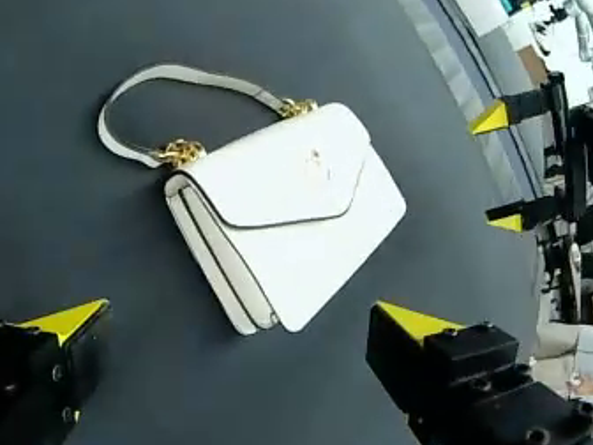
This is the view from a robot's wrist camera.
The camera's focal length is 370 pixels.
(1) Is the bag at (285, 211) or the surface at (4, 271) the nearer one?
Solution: surface at (4, 271)
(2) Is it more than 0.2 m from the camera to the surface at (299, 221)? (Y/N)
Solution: Y.
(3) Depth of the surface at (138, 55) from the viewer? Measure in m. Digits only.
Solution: 0.278
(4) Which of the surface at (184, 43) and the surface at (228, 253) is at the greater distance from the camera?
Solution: surface at (184, 43)
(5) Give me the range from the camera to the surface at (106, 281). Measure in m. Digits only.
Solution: 0.229
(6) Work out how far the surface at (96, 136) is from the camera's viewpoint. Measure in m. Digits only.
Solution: 0.242
